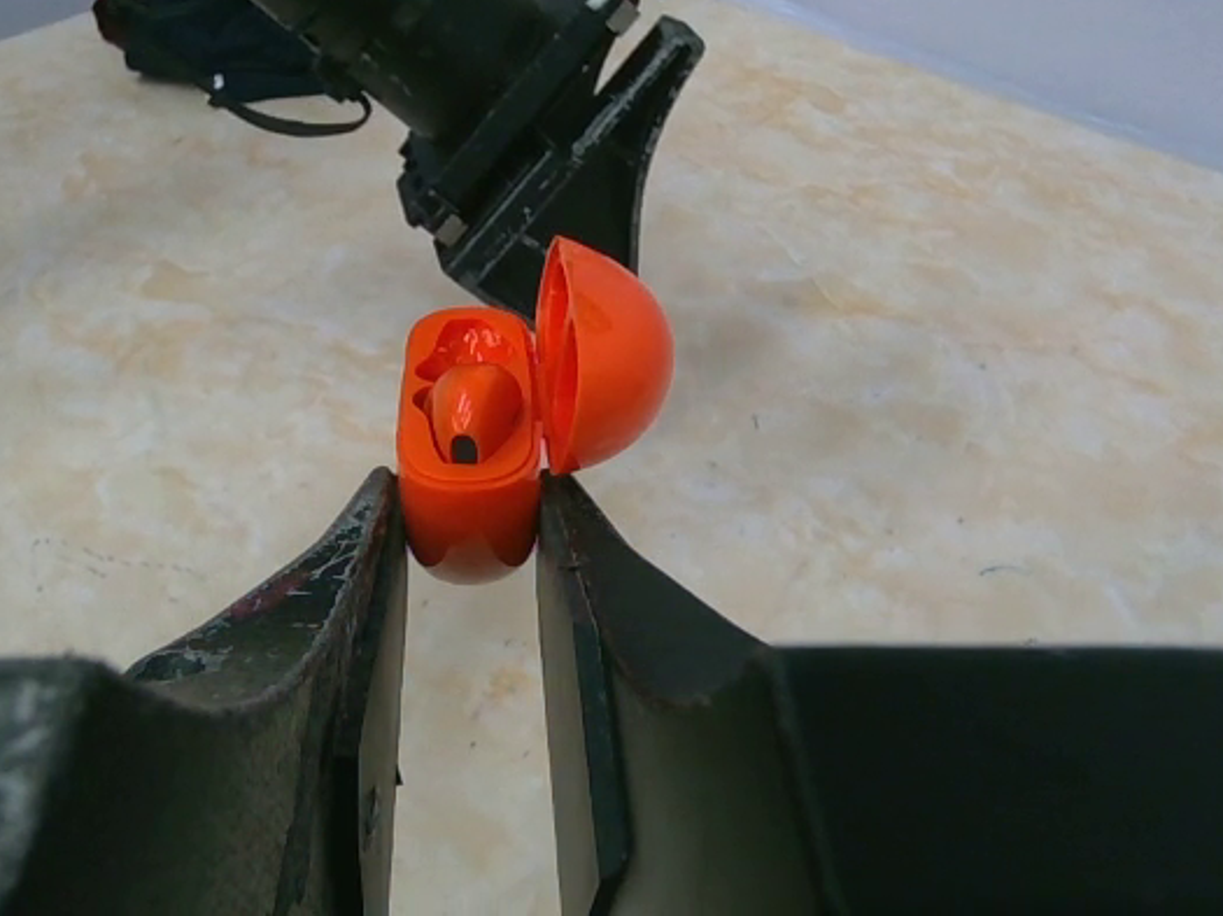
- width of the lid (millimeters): 20
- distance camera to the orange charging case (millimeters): 127
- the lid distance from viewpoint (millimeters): 122
